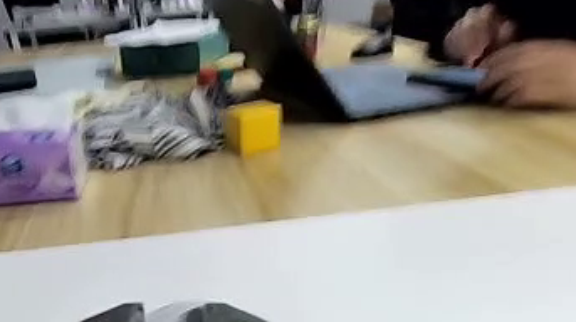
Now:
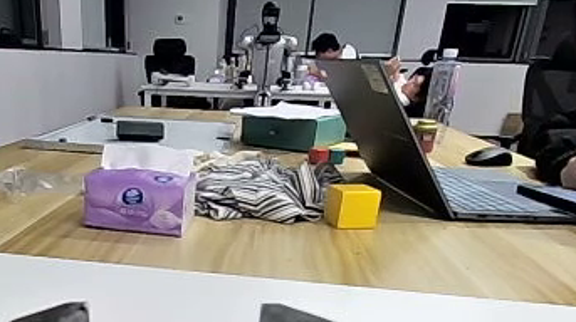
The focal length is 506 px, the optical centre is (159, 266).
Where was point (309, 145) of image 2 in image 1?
[195, 65]
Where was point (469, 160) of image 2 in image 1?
[355, 55]
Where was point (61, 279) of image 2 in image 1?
out of view
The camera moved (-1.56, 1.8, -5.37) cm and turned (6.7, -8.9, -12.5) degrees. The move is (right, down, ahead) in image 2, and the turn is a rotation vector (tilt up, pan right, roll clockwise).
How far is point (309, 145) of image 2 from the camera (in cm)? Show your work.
Same point in image 1: (195, 65)
Lens distortion: small
Corrected for the turn = (195, 65) rotated by (-6.7, 8.9, 12.5) degrees = (309, 146)
Parallax in y = 146 − 145 = 1 px, too small to triangulate
Depth by eye ≈ 105.4 cm
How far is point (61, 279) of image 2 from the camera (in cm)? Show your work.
Same point in image 1: out of view, so can't triangulate
Depth by eye ≈ 40.1 cm
